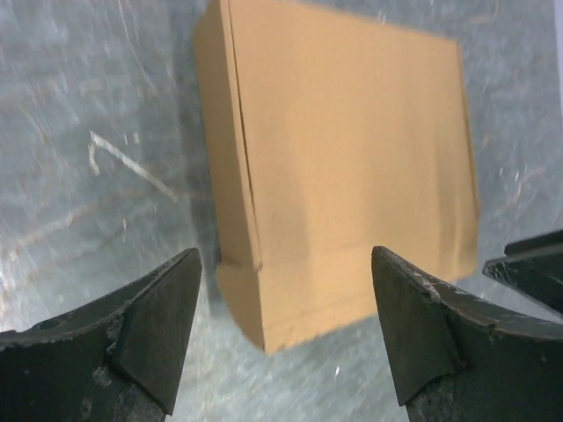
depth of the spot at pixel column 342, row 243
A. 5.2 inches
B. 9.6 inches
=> B
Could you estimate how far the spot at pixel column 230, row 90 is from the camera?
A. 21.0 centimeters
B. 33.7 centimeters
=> A
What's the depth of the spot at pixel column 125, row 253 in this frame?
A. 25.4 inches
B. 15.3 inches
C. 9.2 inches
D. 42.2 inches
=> C
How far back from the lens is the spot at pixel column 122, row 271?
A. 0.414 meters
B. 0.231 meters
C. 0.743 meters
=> B
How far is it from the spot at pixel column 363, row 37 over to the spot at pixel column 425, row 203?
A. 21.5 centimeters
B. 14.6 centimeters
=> B
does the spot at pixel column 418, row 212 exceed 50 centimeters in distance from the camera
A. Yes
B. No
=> B
